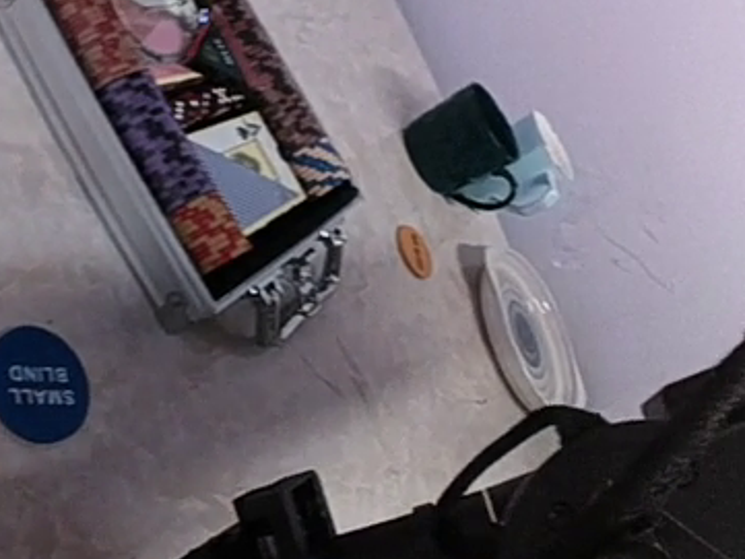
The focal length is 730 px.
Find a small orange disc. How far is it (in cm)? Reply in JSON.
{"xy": [415, 252], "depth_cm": 60.6}
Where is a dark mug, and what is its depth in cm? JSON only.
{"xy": [461, 141], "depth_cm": 67.7}
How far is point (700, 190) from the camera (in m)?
0.758
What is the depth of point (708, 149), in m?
0.754
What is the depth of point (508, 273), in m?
0.732
